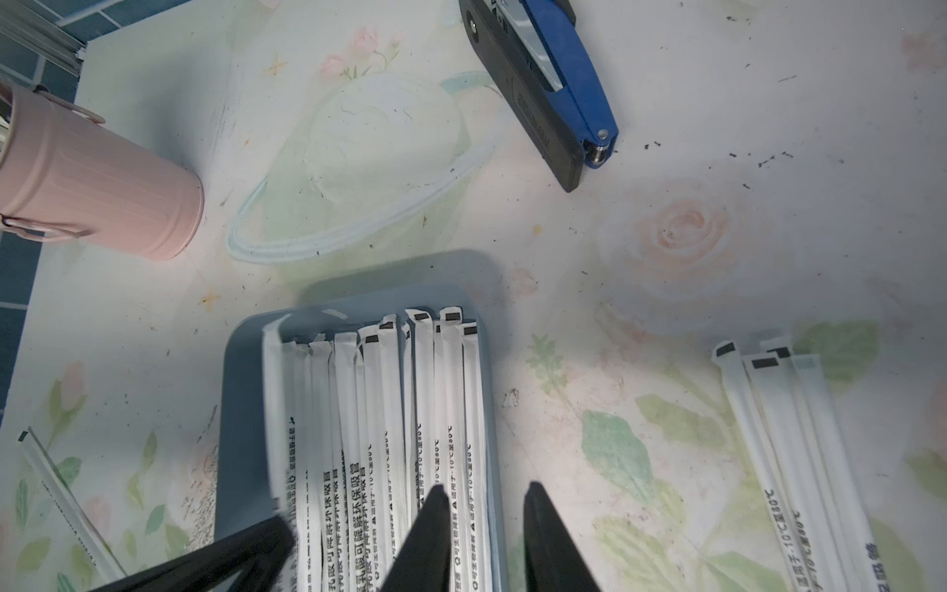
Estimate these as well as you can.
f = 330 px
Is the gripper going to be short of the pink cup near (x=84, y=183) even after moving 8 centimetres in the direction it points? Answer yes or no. yes
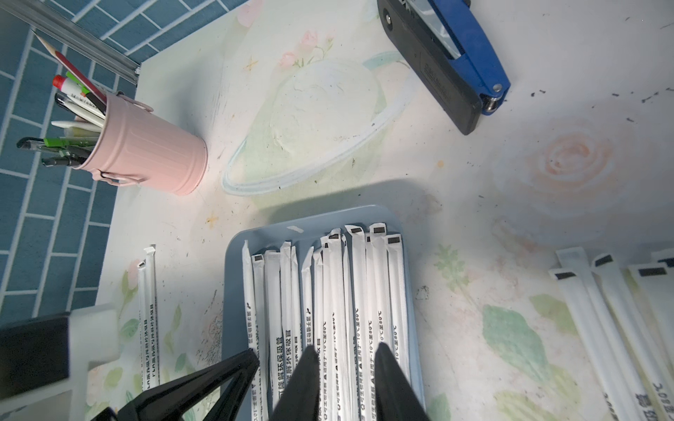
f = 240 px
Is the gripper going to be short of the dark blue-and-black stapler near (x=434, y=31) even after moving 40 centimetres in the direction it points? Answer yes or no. no
